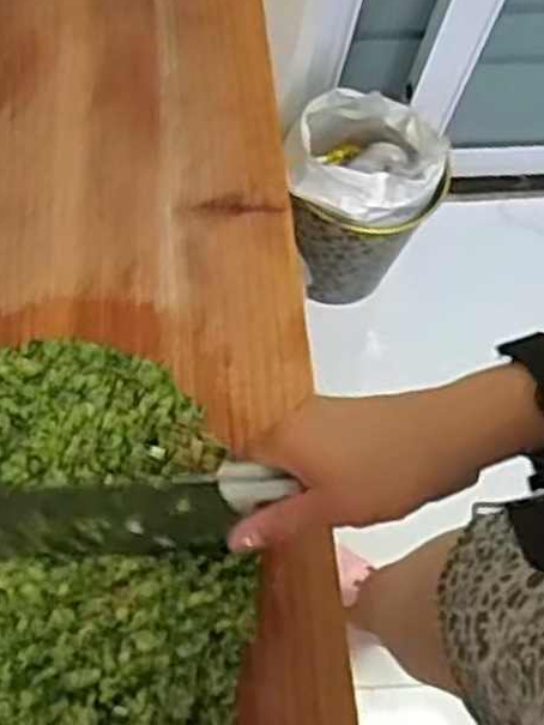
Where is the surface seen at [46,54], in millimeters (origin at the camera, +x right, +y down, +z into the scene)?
(-178, -243, 682)

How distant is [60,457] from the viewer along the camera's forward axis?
1.733ft

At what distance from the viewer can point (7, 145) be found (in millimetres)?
624

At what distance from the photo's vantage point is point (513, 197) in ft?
5.55

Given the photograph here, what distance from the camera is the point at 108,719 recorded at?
1.551 ft

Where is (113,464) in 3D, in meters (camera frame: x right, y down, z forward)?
(-0.096, 0.060, 0.529)

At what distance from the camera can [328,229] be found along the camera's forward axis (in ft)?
4.36

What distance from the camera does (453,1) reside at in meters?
1.37

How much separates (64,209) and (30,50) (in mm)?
159

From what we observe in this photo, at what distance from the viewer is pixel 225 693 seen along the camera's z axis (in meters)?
0.49

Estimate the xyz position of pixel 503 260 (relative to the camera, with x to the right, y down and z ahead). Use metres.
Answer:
(0.404, -0.186, 1.695)

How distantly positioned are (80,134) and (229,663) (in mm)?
383

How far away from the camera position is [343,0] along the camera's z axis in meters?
1.37

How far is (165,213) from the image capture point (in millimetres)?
631

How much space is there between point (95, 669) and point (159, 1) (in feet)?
1.67

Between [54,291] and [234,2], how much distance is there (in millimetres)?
300
